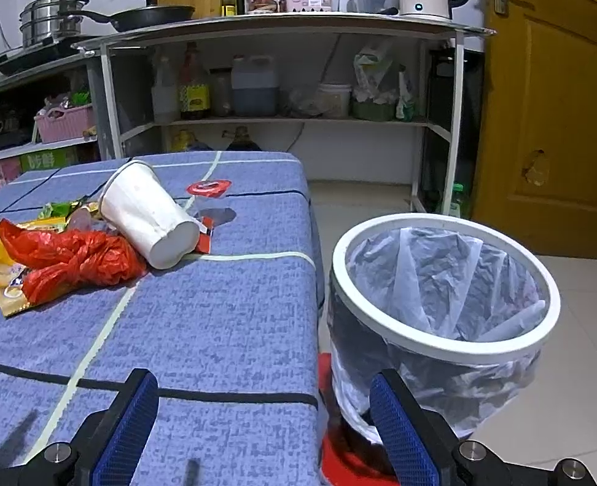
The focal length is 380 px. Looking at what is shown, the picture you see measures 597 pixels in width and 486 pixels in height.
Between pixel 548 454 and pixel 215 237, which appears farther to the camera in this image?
pixel 548 454

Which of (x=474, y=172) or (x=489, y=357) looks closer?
(x=489, y=357)

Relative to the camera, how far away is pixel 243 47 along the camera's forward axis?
1246 millimetres

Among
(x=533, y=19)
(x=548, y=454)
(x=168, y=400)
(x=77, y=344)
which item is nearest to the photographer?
(x=168, y=400)

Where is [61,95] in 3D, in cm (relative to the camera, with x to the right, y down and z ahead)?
(-76.2, -51.5, 100.7)

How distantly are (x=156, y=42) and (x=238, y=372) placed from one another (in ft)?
3.937

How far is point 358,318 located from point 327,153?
4.077 feet

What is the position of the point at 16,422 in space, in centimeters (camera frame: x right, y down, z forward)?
(-16.3, 10.2, 15.6)

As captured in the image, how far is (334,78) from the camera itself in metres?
1.338

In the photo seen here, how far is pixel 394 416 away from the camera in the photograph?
0.092 metres

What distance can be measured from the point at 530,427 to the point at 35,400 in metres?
0.809

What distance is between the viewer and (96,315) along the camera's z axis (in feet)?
0.824

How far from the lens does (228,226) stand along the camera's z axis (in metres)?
0.389

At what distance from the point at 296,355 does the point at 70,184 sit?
20.78 inches

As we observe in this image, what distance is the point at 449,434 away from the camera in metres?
0.080

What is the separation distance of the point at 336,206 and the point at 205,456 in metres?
1.411

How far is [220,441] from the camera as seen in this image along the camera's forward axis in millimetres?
166

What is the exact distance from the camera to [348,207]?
1528 mm

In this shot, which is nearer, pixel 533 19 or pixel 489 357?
pixel 489 357

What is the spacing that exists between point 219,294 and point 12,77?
3.865 ft

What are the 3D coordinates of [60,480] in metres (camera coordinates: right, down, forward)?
(-0.049, 0.049, 0.056)

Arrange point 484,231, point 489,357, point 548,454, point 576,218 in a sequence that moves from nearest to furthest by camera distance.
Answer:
1. point 489,357
2. point 484,231
3. point 548,454
4. point 576,218

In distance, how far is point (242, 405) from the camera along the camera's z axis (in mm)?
188
